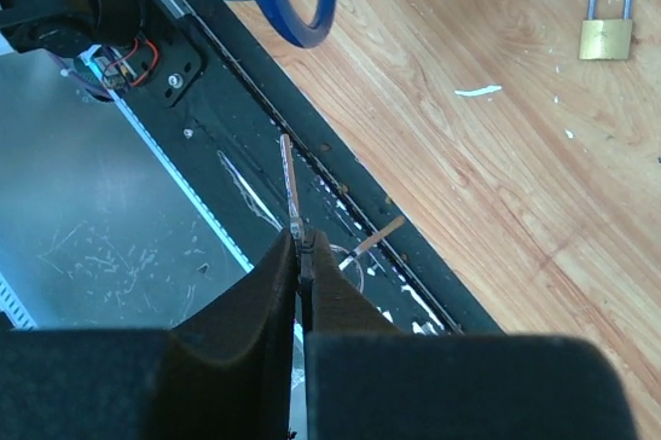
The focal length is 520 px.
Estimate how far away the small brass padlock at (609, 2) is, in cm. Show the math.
True size ≈ 2.4 cm
Edge pixels: (590, 1), (629, 5)
Apparent size = √((629 - 590)² + (5 - 1)²) = 39 px
Distance from the camera = focal length × true size / apparent size = 520 × 2.4 / 39 = 32.0 cm
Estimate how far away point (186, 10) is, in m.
0.49
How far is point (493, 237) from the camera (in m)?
0.41
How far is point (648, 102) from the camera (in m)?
0.34
